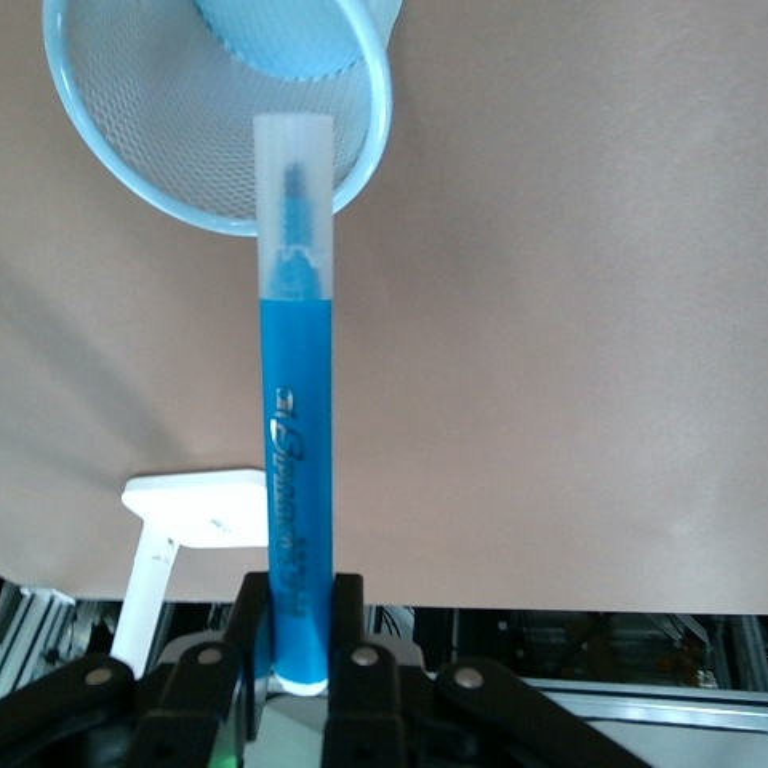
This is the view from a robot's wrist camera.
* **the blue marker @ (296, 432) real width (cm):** 1.4
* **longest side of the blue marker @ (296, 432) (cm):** 12.5
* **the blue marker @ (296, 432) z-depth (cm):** 12.6
